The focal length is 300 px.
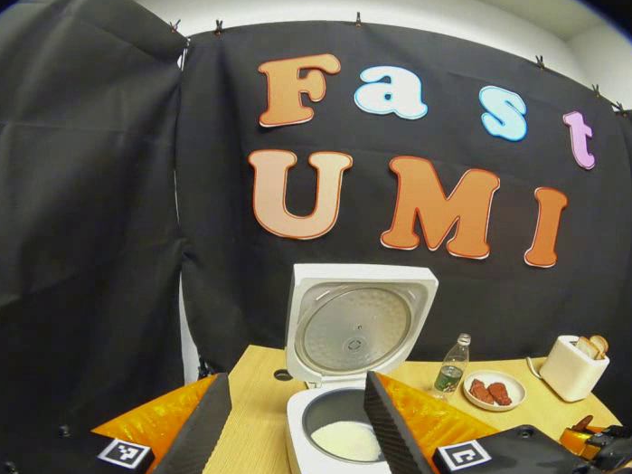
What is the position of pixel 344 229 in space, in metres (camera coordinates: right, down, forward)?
(0.088, -0.027, 0.870)

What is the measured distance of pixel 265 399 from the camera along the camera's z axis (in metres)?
0.577

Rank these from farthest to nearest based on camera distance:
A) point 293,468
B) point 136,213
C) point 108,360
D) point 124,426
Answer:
point 136,213
point 108,360
point 293,468
point 124,426

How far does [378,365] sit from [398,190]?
567mm

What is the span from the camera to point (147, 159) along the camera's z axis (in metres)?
0.762

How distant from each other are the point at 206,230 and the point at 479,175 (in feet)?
3.025

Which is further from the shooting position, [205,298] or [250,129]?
[205,298]

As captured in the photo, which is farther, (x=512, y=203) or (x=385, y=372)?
(x=512, y=203)

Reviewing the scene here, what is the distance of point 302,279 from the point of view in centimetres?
37.0

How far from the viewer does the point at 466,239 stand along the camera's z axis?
2.646 feet

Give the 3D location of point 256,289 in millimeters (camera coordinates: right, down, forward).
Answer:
(-207, 208, 974)

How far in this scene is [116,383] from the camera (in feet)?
1.908

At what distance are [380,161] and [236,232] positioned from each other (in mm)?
555

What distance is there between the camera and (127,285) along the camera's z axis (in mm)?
690

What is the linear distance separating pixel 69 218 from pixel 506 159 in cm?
123.2

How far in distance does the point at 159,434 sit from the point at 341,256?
82.3 centimetres

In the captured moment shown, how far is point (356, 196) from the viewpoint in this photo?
84.9 cm

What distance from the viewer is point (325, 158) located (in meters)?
0.848

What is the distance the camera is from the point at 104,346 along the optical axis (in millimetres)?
569

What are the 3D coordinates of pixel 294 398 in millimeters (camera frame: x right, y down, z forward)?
(-31, 297, 402)

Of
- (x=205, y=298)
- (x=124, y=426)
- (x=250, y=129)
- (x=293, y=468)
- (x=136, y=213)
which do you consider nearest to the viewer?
(x=124, y=426)

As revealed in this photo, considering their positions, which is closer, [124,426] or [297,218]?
[124,426]

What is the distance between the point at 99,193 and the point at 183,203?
1.177ft
